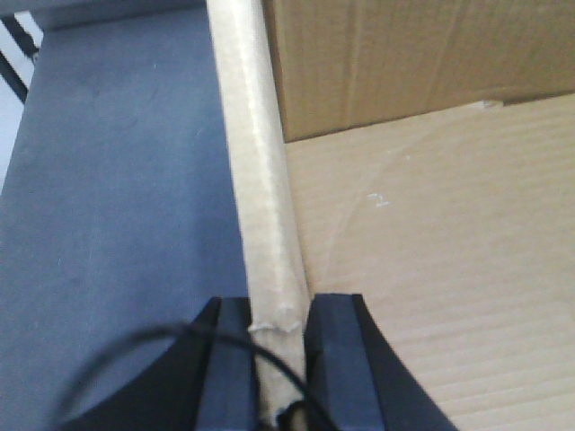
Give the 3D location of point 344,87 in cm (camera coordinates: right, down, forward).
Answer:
(4.5, -7.2, 29.6)

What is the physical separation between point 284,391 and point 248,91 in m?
0.07

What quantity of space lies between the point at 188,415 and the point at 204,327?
24mm

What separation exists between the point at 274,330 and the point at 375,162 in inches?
9.72

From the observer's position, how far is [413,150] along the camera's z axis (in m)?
0.33

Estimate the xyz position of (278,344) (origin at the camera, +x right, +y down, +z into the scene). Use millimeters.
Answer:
(0, 30, 90)

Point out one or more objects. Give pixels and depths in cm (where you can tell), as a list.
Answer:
- black cable (138, 338)
- conveyor (117, 207): 61.1 cm

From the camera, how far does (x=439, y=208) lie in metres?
0.30

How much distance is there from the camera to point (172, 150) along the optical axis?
0.66m

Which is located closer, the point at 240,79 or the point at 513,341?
the point at 240,79

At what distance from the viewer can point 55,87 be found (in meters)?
0.76

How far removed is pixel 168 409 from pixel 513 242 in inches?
11.04

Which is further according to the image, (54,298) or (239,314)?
(54,298)

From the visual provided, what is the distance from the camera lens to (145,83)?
0.75 m

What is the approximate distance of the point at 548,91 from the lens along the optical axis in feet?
1.09

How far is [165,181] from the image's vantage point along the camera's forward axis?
0.63 meters

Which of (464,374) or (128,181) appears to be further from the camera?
(128,181)

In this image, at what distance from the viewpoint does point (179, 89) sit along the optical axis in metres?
0.73
